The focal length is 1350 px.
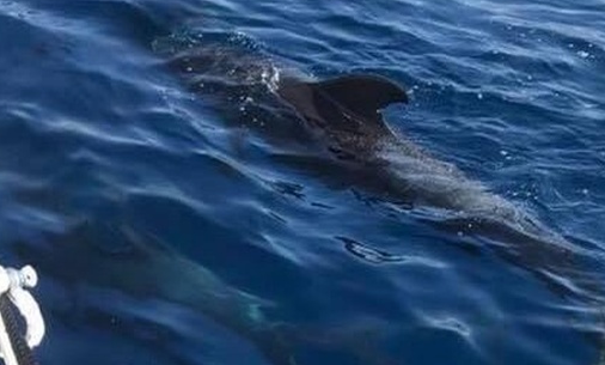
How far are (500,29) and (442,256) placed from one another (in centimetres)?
422

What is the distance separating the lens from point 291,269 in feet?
26.9

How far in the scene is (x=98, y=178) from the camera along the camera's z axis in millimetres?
8898

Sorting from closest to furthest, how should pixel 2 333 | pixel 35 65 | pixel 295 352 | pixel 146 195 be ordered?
pixel 2 333 < pixel 295 352 < pixel 146 195 < pixel 35 65

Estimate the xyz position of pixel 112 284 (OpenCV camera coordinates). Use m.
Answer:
(-1.08, 0.58, 7.73)

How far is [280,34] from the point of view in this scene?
462 inches

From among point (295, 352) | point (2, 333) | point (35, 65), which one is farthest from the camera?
point (35, 65)

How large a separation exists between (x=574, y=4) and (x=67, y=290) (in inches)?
283

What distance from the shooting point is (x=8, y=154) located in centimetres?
906

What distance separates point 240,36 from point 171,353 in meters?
4.84

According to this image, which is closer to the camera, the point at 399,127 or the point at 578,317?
the point at 578,317

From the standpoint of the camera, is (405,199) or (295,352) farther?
(405,199)

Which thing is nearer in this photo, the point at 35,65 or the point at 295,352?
the point at 295,352

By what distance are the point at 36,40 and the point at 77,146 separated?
6.13 ft

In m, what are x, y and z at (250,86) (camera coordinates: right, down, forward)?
(-0.40, -0.74, 10.42)

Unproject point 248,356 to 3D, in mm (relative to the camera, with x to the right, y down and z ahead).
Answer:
(-294, 938, 7293)

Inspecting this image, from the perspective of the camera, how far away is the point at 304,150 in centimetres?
971

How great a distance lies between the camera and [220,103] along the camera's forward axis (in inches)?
404

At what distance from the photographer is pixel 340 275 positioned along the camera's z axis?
26.9ft

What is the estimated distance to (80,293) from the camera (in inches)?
297

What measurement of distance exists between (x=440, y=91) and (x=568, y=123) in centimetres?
112

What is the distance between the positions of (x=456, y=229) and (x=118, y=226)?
7.28 feet

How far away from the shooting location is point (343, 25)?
12.1m
